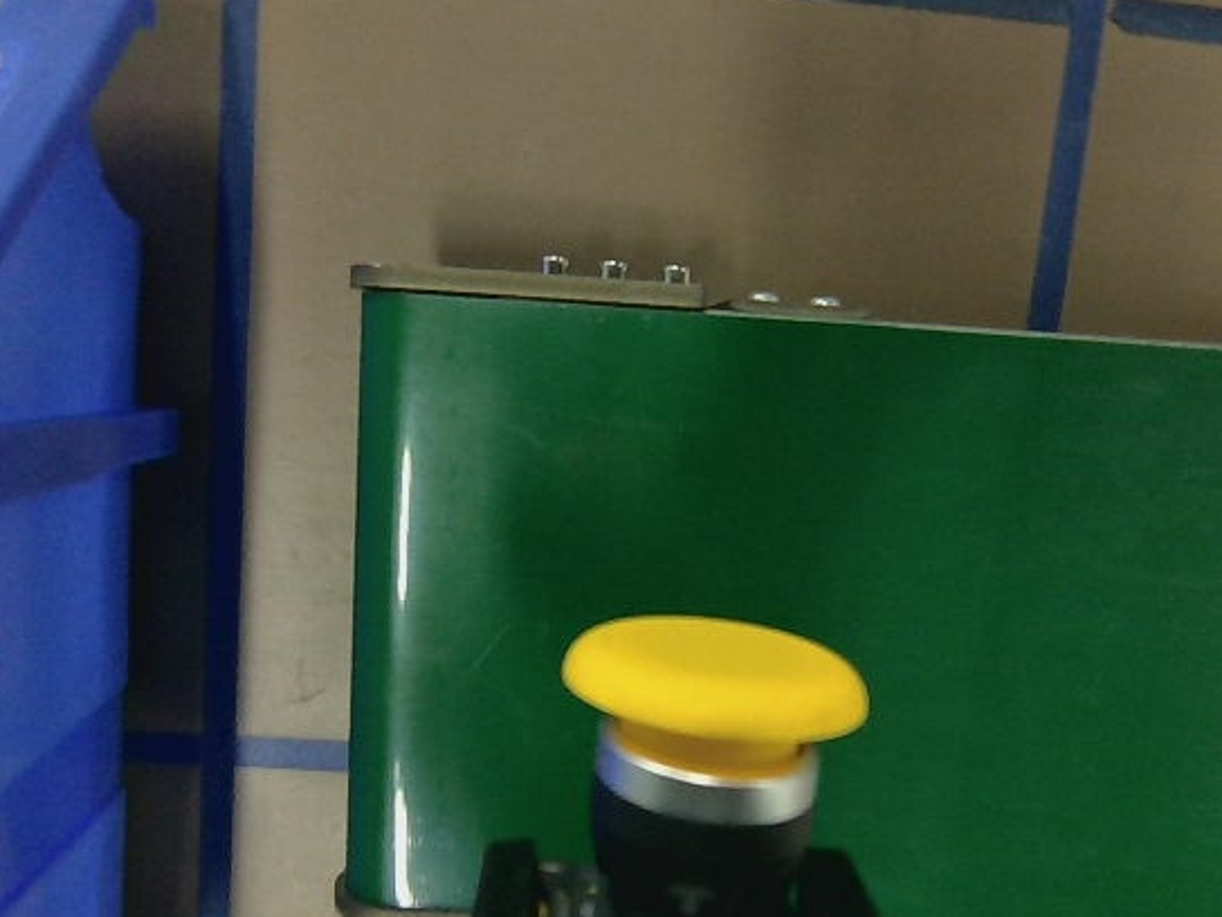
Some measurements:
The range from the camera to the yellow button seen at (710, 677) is 13.6 centimeters.
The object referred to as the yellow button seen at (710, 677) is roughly 4.2 centimeters long.
